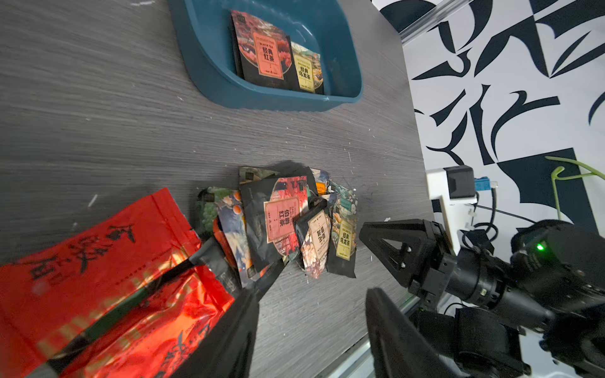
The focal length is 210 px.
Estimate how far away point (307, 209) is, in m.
0.258
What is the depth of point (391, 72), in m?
0.599
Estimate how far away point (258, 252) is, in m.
0.197
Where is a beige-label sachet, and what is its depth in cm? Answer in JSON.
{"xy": [322, 239], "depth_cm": 26.7}
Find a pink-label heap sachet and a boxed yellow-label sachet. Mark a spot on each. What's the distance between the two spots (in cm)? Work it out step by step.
Pink-label heap sachet: pixel (282, 217), depth: about 22.2 cm
Boxed yellow-label sachet: pixel (306, 70), depth: about 32.7 cm
Difference in the image plane: about 19.7 cm
Depth difference = 32.7 - 22.2 = 10.5 cm
Distance = sqrt(difference in the image plane^2 + depth difference^2) = sqrt(19.7^2 + 10.5^2) = 22.3 cm
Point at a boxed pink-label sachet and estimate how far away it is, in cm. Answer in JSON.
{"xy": [269, 55], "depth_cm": 26.5}
